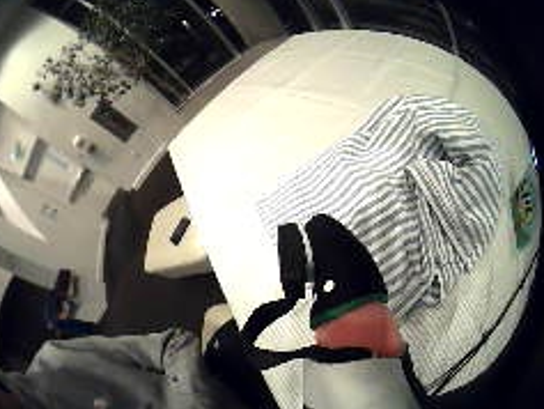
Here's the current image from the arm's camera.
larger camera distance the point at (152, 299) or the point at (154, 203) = point at (154, 203)
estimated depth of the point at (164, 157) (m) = 2.41
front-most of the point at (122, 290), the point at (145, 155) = point at (122, 290)
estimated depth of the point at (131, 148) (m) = 2.08
